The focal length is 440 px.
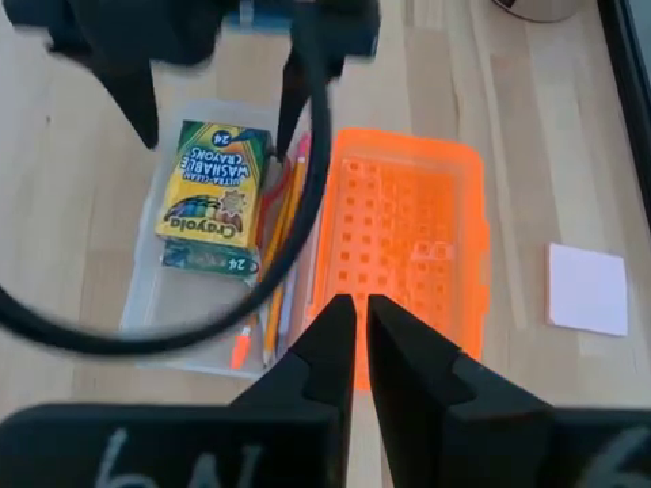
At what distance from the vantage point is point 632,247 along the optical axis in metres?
0.435

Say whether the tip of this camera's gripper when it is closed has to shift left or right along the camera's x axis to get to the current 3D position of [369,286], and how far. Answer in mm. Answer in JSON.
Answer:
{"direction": "right", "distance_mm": 30}

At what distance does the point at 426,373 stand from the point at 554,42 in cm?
54.4

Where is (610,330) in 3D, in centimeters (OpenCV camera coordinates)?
(25.9, 7.8, 40.4)

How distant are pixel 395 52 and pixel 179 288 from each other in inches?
12.44

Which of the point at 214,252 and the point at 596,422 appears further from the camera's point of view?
the point at 214,252

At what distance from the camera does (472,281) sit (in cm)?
38.3

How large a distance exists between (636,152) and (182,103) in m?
0.460

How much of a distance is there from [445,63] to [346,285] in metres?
0.262

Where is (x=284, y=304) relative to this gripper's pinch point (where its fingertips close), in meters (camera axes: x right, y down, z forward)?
(-0.041, 0.029, 0.242)

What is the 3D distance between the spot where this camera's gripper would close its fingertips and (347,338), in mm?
29

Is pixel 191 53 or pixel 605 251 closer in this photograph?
pixel 191 53

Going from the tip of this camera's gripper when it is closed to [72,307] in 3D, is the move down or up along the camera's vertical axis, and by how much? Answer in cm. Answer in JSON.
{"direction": "down", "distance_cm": 3.0}

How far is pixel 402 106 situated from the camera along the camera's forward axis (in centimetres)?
43.6

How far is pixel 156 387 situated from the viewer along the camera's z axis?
32.9 centimetres

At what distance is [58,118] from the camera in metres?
0.374

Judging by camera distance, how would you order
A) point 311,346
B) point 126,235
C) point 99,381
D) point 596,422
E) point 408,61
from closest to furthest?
point 596,422, point 311,346, point 99,381, point 126,235, point 408,61

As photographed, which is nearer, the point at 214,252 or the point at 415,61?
the point at 214,252

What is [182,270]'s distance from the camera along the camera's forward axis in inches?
13.95

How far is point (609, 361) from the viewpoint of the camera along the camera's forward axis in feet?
1.307

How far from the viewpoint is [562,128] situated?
461 mm

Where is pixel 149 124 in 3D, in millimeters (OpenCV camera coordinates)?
(-109, -75, 270)

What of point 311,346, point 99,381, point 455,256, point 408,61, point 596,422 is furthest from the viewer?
point 408,61

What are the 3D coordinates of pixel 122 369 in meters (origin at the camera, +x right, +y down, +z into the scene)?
(-0.154, 0.095, 0.328)

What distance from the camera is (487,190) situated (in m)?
0.425

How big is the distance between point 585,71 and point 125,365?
54.4cm

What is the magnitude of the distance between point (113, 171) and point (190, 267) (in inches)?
4.33
